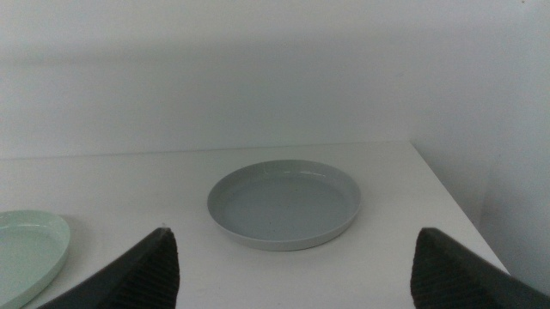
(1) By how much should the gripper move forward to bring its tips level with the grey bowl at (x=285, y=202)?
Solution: Roughly 342 mm
